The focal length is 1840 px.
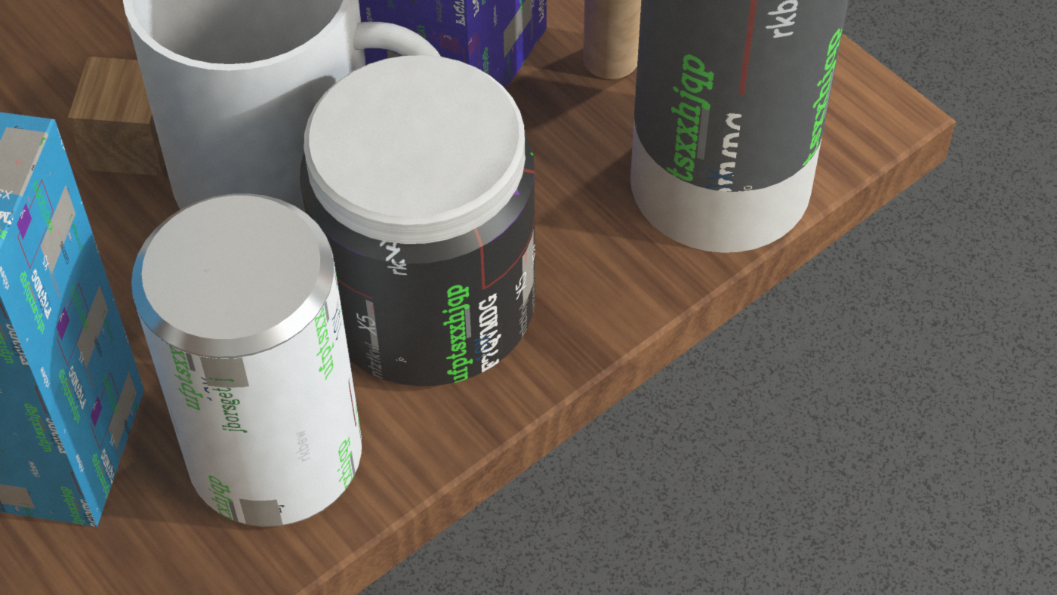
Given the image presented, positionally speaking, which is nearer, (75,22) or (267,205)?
(267,205)

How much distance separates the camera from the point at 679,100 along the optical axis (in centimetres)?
68.7

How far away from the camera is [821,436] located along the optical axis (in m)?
1.412

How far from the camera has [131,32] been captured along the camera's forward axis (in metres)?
0.685

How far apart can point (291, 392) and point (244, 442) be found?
3.0 centimetres

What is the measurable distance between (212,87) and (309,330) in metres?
0.127

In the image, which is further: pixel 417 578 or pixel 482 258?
pixel 417 578

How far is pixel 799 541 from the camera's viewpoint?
136.1 cm

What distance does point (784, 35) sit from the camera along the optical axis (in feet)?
2.127

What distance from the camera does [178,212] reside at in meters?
0.613

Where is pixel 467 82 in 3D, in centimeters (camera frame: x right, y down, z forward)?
(-2.2, -7.8, 66.4)

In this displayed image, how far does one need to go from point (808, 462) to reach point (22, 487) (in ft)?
2.748

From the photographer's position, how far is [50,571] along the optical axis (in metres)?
0.670

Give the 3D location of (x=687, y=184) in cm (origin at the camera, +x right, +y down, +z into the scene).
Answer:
(6.2, -4.4, 72.3)

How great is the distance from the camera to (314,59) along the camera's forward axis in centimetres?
67.7

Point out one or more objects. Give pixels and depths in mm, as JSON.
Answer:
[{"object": "can", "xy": [251, 356], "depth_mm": 584}, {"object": "cube", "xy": [115, 119], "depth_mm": 750}]

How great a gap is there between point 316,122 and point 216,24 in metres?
0.127
